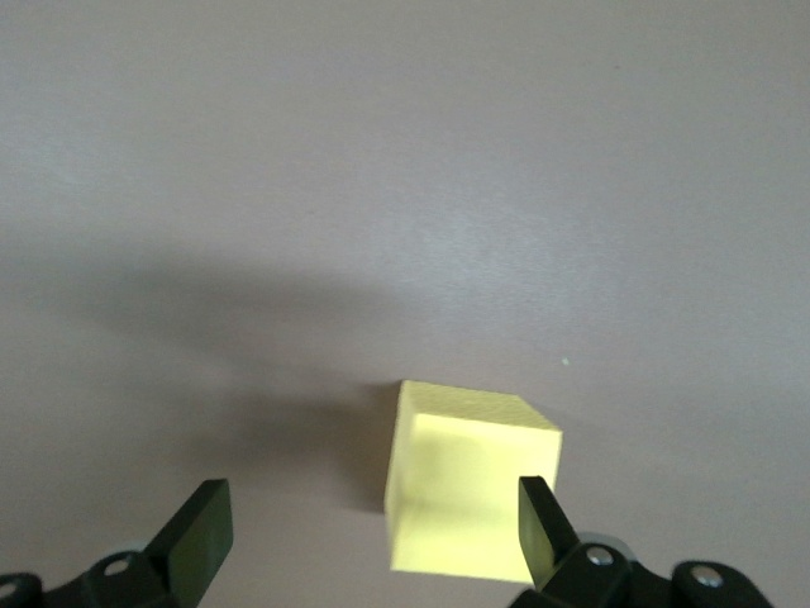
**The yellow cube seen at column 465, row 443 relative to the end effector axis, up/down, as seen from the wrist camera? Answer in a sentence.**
In the tool frame, the up-or-down offset from the tool line to the yellow cube seen at column 465, row 443 is 3 millimeters up.

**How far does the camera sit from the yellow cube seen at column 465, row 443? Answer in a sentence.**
Measured from the camera, the yellow cube seen at column 465, row 443 is 191 millimeters away.

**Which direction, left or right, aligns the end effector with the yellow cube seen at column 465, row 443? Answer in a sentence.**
To bring the tool in line with the yellow cube seen at column 465, row 443, nudge it right.

